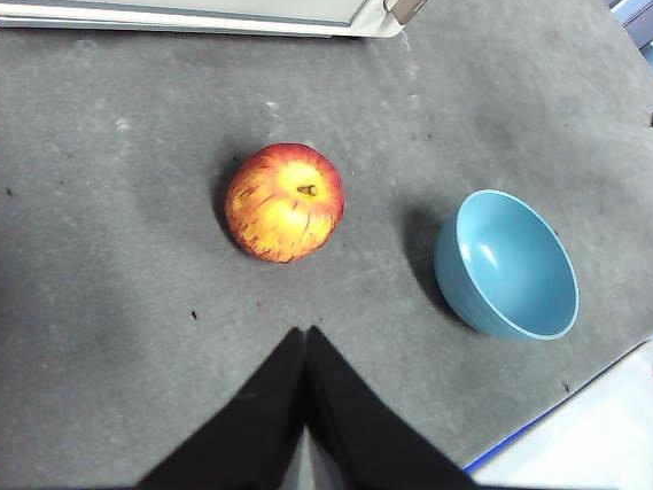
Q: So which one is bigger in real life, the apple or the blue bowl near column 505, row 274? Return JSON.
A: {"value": "blue bowl"}
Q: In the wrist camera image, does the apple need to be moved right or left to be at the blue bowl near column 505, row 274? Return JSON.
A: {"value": "right"}
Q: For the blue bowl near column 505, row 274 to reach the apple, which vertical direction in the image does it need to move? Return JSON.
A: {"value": "up"}
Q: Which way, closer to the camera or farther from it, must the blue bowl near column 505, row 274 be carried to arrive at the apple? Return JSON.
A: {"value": "closer"}
